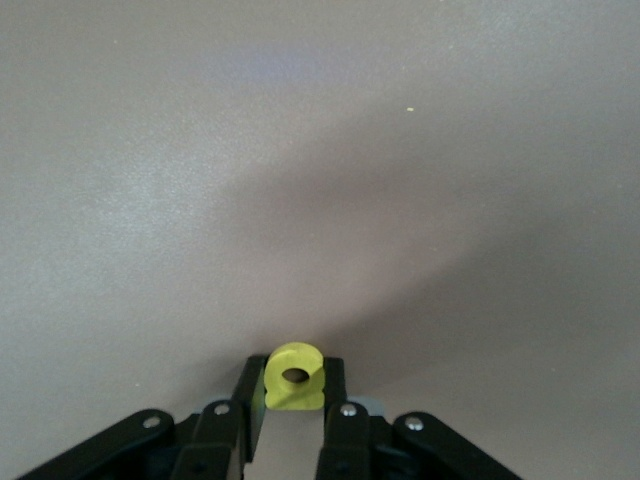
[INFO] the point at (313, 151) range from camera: 0.15 meters
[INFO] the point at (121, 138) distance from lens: 0.15 meters
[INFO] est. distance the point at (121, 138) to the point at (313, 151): 0.07 meters
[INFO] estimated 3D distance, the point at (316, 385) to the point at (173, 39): 0.14 meters
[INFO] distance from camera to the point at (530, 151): 0.15 meters
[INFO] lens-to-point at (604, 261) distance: 0.15 meters
